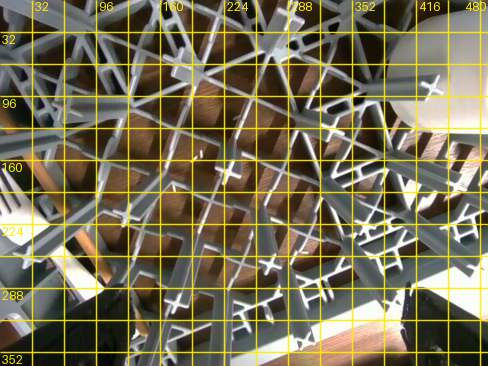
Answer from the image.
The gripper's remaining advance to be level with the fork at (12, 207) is 10 centimeters.
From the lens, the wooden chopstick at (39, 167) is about 21 centimeters away.
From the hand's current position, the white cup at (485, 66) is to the right.
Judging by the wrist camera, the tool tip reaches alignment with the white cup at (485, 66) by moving up.
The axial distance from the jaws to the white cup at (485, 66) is 8 centimeters.
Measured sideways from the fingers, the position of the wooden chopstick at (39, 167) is 15 centimeters left.
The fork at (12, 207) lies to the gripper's left.
